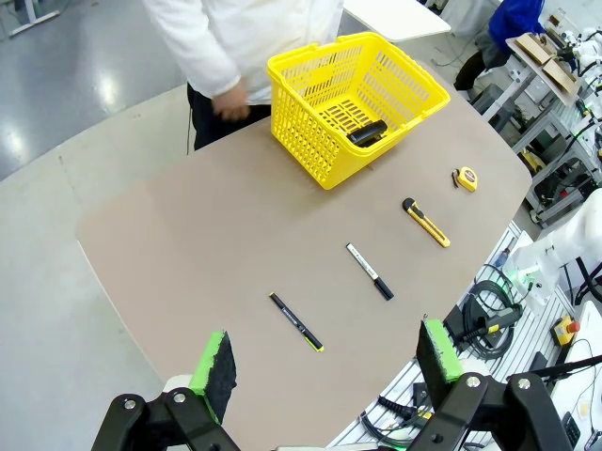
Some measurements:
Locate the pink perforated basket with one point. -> I can't find the pink perforated basket in this picture.
Locate the basket with one point. -> (356, 104)
Point to the knife. -> (427, 222)
If you stretched a string from the spot at pixel (207, 275) straight to the spot at pixel (576, 336), how long would it be? Answer in a sentence. -> distance from the spot at pixel (207, 275) to the spot at pixel (576, 336) is roughly 46.7 inches
